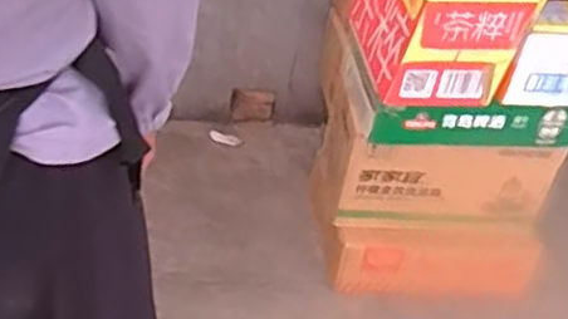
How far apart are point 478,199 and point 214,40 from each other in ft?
2.366

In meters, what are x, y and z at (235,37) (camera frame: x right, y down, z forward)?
(-0.117, -0.296, 1.938)

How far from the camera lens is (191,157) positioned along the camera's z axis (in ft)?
6.837

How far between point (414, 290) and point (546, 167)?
0.356 meters

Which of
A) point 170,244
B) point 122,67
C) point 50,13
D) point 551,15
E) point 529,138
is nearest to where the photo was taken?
point 50,13

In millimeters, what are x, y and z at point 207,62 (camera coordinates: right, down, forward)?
(-188, -241, 1978)

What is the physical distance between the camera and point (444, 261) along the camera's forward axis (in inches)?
66.50

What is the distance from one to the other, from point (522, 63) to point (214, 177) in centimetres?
88.7

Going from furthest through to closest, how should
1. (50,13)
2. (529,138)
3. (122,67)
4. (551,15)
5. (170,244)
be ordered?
(170,244) > (529,138) > (551,15) > (122,67) > (50,13)

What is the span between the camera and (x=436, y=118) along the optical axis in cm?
147.8

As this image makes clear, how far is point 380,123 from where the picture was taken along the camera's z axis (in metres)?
1.475

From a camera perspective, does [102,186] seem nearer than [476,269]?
Yes

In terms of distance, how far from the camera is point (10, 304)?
2.315 feet

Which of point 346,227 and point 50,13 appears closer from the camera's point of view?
point 50,13

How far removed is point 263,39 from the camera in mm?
1953

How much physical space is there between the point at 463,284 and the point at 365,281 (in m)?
0.199

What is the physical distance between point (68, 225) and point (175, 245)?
4.355 feet

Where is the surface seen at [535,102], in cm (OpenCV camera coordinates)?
(43.1, -9.9, 144.9)

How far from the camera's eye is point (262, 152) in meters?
2.016

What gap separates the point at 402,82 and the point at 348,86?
0.249 meters

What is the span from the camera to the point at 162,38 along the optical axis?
2.275ft

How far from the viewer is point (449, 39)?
1.346 m

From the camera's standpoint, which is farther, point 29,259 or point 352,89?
point 352,89
